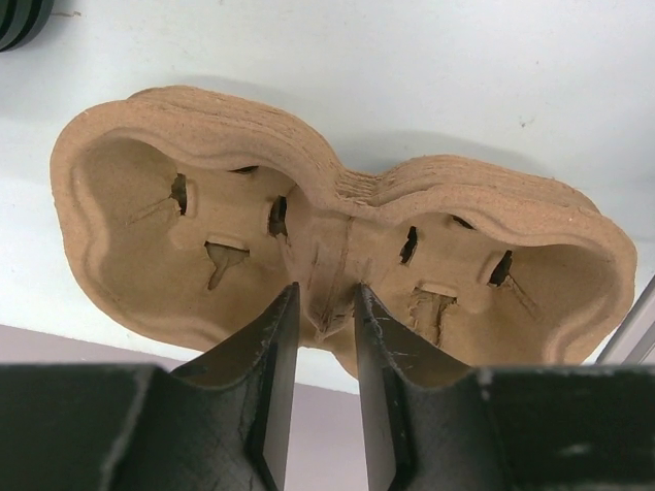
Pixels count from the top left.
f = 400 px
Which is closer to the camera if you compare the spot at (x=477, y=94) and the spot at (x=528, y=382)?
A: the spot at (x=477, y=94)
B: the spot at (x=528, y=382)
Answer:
B: the spot at (x=528, y=382)
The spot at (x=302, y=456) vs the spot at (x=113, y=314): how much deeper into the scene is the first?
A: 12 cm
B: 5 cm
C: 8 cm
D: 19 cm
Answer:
A: 12 cm
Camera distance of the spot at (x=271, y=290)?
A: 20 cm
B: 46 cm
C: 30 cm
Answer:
A: 20 cm
